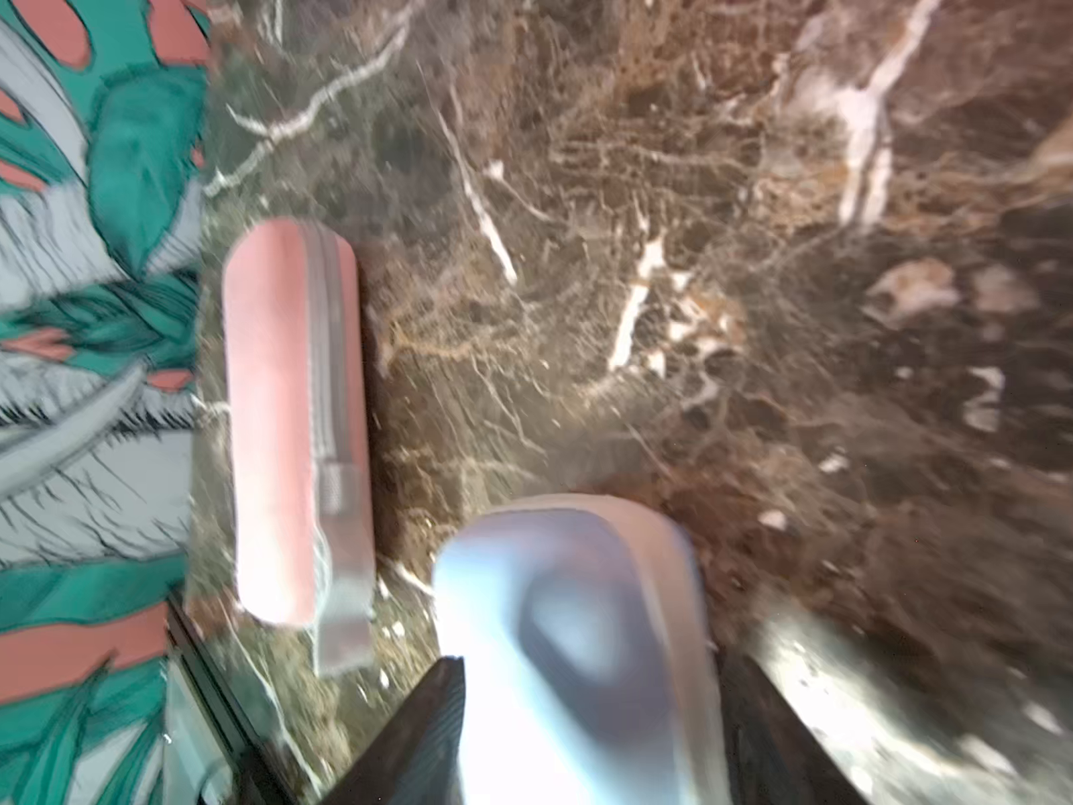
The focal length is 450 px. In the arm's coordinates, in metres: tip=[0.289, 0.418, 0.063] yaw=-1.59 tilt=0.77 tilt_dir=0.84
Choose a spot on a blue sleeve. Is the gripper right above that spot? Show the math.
Blue sleeve: at (581, 612)
Spot straight below the gripper: (598, 667)
Gap right in the picture ~ -0.006 m
Gap up in the picture ~ 0.010 m
Picture right, in the arm's axes = (cos(yaw), sin(yaw)) = (cos(-1.59), sin(-1.59)) = (-0.019, -1.000)
Picture up, in the arm's axes = (-sin(yaw), cos(yaw)) = (1.000, -0.019)
Move = gap right * picture right + gap up * picture up = -0.006 * (-0.019, -1.000) + 0.010 * (1.000, -0.019) = (0.010, 0.006) m
Goal = tip + move = (0.289, 0.418) + (0.010, 0.006) = (0.299, 0.424) m
Distance to move = sqrt(0.010**2 + 0.006**2) = 0.012 m
Lined up (within 0.02 m)? 0.012 < 0.02, so yes
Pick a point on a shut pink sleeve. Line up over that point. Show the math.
Shut pink sleeve: at (273, 417)
Spot straight below the gripper: (598, 667)
Gap right in the picture ~ -0.172 m
Gap up in the picture ~ 0.050 m
Picture right, in the arm's axes = (cos(yaw), sin(yaw)) = (cos(-1.59), sin(-1.59)) = (-0.019, -1.000)
Picture up, in the arm's axes = (-sin(yaw), cos(yaw)) = (1.000, -0.019)
Move = gap right * picture right + gap up * picture up = -0.172 * (-0.019, -1.000) + 0.050 * (1.000, -0.019) = (0.053, 0.171) m
Goal = tip + move = (0.289, 0.418) + (0.053, 0.171) = (0.342, 0.589) m
Distance to move = sqrt(0.053**2 + 0.171**2) = 0.179 m
Lined up to begin with (within 0.02 m)? 0.179 >= 0.02, so no
